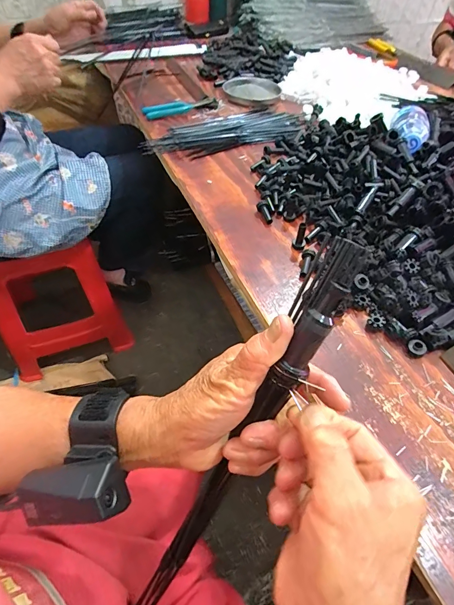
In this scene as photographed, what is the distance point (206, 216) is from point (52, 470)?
1.284 ft

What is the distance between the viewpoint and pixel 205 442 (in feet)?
0.788

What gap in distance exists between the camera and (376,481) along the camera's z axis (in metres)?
0.192

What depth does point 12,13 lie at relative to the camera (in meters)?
1.060

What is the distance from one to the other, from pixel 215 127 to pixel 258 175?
7.12 inches

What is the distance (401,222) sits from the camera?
492 mm

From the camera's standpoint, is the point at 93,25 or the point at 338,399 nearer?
the point at 338,399

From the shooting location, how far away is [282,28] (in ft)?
3.435

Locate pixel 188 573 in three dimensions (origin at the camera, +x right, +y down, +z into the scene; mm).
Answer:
(-49, 341, 452)

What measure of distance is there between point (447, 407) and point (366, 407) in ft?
0.258

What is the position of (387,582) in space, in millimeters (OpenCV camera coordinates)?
(70, 122, 156)

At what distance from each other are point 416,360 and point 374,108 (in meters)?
0.580

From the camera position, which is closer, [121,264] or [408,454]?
[408,454]

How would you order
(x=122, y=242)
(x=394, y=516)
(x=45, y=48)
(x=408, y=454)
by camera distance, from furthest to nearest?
(x=122, y=242) → (x=45, y=48) → (x=408, y=454) → (x=394, y=516)

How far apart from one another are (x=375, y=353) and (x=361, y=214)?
21.0cm

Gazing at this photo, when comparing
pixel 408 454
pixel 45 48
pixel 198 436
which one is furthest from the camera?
pixel 45 48

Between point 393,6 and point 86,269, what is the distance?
59.50 inches

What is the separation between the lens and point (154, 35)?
1.106m

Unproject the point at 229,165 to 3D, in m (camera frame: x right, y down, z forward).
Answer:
(0.005, -0.239, 0.626)

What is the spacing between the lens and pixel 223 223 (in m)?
0.525

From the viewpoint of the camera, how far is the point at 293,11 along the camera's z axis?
3.569ft

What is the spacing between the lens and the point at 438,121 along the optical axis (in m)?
0.632

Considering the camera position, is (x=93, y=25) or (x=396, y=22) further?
(x=396, y=22)
